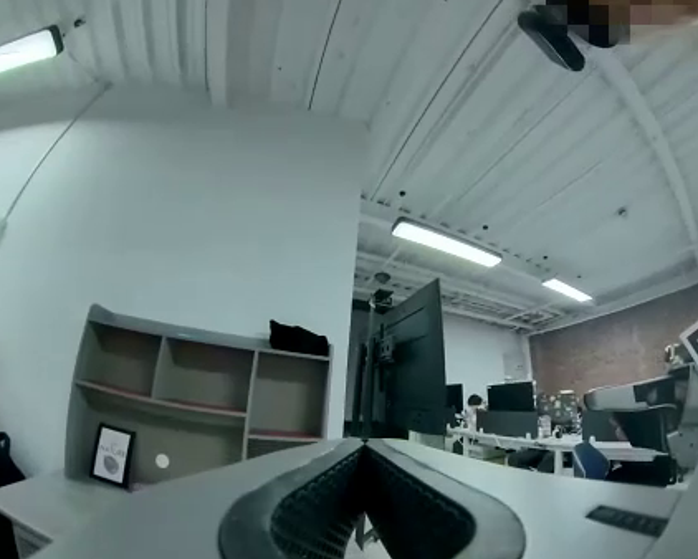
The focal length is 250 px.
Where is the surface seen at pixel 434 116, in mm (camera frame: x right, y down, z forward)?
(561, -1127, 1518)

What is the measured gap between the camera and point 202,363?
0.80m

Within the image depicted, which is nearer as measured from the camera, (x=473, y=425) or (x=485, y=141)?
(x=485, y=141)

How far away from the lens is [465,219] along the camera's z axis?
2.37 metres

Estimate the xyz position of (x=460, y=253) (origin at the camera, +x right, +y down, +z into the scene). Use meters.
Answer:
(1.027, -0.253, 2.183)

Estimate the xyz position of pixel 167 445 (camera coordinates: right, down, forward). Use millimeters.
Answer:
(-645, 557, 648)

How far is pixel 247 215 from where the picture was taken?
1088mm

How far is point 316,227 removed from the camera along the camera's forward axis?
1.18m

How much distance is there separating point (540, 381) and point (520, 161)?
4.66 m

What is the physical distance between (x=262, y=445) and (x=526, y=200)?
2691 mm

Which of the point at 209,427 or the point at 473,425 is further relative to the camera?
the point at 473,425

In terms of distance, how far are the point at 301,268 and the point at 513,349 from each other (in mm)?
5060

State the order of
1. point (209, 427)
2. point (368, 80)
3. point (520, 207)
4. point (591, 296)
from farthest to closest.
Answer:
point (591, 296) → point (520, 207) → point (368, 80) → point (209, 427)

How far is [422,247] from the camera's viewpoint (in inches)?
108.83

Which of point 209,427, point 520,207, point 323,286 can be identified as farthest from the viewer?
point 520,207

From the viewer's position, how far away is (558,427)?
4.839ft

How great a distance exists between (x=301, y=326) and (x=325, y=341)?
0.412 feet

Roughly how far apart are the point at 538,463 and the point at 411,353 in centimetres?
230.6

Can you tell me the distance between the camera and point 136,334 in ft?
2.35

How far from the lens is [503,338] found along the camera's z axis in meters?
4.38

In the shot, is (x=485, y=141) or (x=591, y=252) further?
(x=591, y=252)

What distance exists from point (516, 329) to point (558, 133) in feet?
14.34

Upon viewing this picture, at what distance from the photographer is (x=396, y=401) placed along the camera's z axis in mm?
1197
